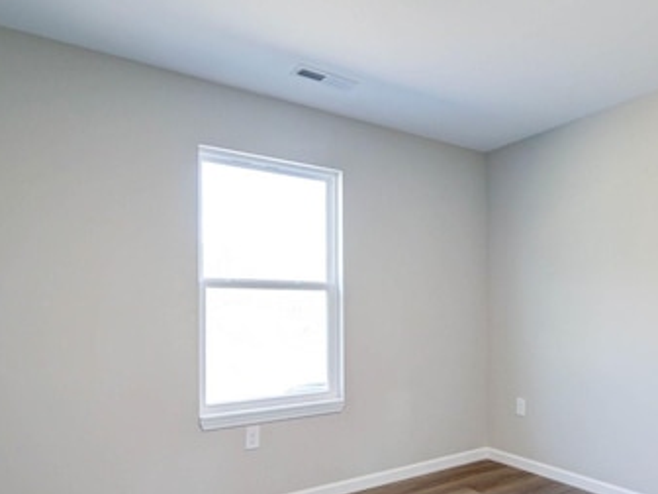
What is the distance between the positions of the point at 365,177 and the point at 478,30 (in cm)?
131

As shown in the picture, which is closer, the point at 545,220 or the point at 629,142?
the point at 629,142

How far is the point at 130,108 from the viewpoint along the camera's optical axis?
284cm

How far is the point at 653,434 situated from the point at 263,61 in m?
2.96

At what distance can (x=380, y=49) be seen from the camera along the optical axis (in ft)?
8.39

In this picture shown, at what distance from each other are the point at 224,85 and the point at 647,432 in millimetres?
3144

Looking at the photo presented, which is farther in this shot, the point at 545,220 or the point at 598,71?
the point at 545,220

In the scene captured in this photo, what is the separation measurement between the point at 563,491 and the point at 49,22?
368 centimetres

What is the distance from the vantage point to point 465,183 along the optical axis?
3.81 meters

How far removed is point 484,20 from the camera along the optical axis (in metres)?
2.21

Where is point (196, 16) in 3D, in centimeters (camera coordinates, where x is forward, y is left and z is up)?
(244, 52, 96)

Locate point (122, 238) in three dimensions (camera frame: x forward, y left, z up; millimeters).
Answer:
(2741, 966, 17)

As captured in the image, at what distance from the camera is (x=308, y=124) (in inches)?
129

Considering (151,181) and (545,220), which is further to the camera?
(545,220)

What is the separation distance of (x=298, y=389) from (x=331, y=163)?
4.71 ft

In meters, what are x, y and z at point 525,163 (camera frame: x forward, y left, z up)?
(3.55, -1.48, 0.61)

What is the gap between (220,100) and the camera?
10.0ft

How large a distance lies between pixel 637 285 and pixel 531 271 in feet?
2.71

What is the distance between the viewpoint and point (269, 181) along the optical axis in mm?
3219

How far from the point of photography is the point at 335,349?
3.23 metres

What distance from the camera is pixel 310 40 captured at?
2530 millimetres
